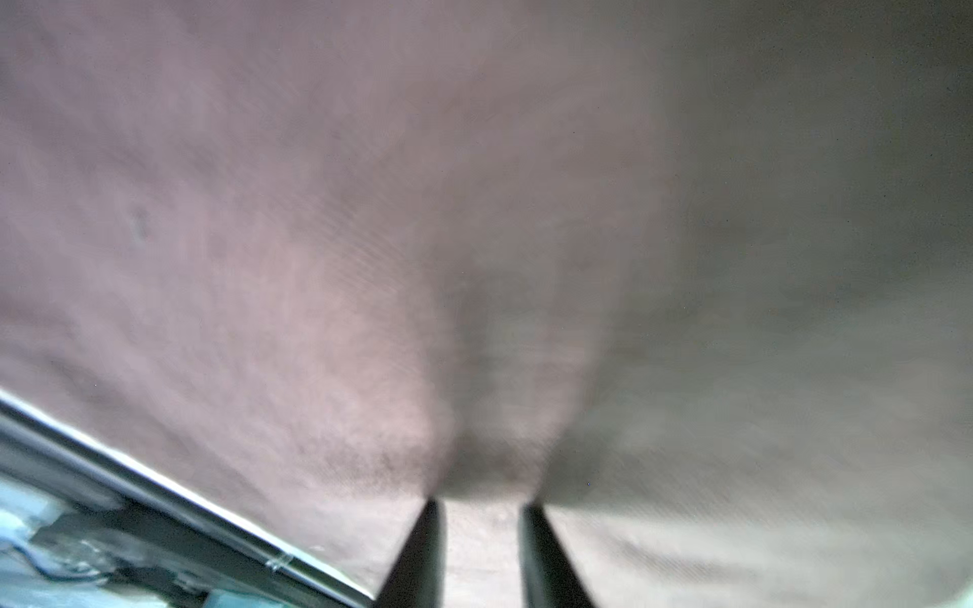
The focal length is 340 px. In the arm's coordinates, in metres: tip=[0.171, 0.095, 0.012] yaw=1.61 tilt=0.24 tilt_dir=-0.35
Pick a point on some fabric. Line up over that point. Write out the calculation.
Fabric: pixel (484, 254)
Going straight down, the gripper lands at: (478, 482)
Gap right in the image ≈ 0.001 m
Gap up in the image ≈ 0.072 m
Image right, in the arm's axes = (cos(yaw), sin(yaw)) = (cos(1.61), sin(1.61)) = (-0.039, 0.999)
Image up, in the arm's axes = (-sin(yaw), cos(yaw)) = (-0.999, -0.039)
Move = gap right × image right + gap up × image up = 0.001 × (-0.039, 0.999) + 0.072 × (-0.999, -0.039) = (-0.072, -0.002) m
New position = tip + move = (0.171, 0.095) + (-0.072, -0.002) = (0.099, 0.093) m
Length of the move = √((-0.072)² + (-0.002)²) = 0.072 m
Lined up before moving (within 0.02 m)? 0.072 ≥ 0.02, so no
